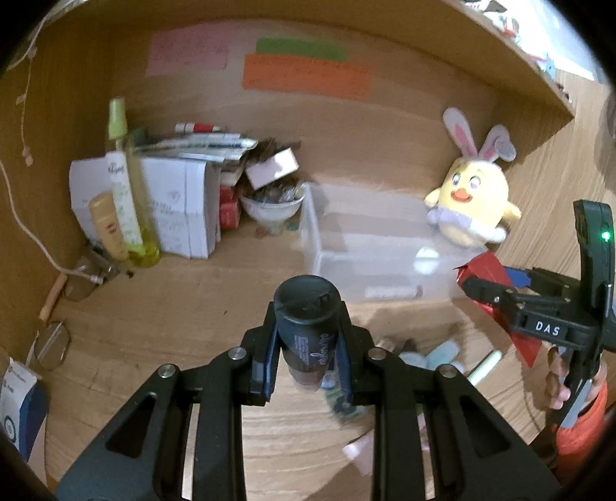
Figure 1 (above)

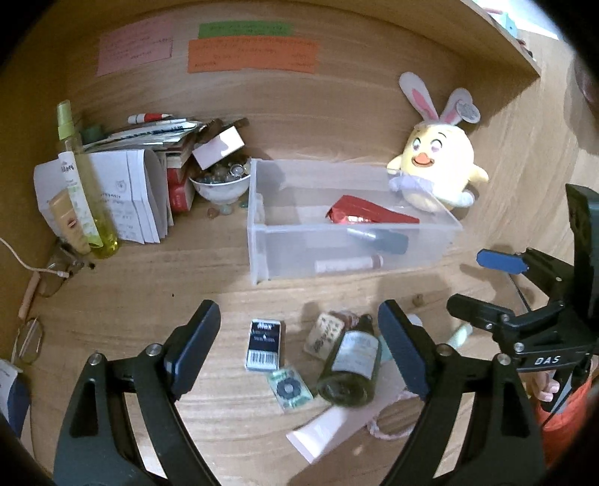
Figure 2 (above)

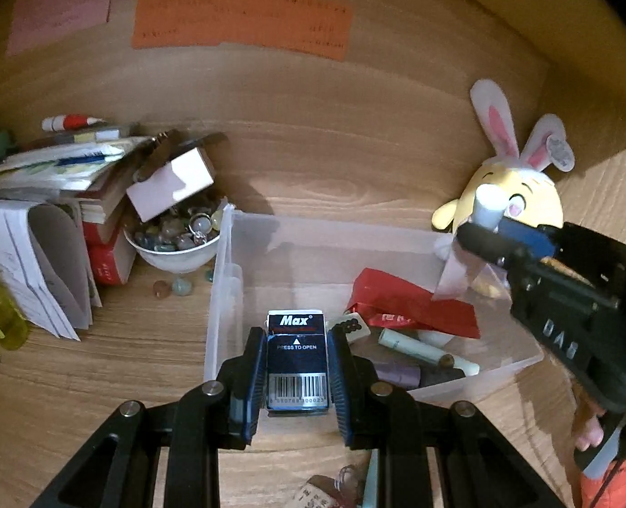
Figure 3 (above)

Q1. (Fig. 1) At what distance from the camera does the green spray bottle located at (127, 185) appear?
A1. Approximately 0.200 meters.

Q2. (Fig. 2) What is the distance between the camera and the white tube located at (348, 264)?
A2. Approximately 0.253 meters.

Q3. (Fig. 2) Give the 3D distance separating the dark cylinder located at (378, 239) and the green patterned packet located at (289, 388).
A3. Approximately 0.165 meters.

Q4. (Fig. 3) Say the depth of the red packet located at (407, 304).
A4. Approximately 0.243 meters.

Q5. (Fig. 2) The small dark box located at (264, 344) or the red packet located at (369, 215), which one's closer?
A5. The small dark box.

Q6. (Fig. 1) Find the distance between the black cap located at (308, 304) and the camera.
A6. Approximately 0.086 meters.

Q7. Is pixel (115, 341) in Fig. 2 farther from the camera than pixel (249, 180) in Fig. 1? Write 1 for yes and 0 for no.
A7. 0

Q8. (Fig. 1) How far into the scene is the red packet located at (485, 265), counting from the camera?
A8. Approximately 0.181 meters.

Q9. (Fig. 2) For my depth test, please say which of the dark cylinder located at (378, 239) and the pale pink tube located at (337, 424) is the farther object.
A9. The dark cylinder.

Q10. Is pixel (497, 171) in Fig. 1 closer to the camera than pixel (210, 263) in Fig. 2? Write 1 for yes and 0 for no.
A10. 0

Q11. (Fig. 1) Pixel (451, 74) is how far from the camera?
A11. Approximately 0.303 meters.

